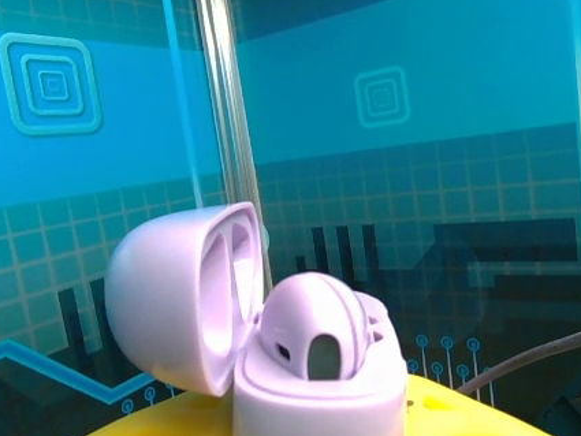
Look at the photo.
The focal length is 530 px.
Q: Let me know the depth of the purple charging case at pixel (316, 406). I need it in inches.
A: 2.1in
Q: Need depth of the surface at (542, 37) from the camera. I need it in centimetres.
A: 59.1cm
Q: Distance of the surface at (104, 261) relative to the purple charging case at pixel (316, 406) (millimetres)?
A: 674mm
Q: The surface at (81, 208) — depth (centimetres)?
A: 66.0cm
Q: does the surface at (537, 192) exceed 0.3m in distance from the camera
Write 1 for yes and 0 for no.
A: 1
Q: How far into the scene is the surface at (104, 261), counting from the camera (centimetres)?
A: 68.2cm
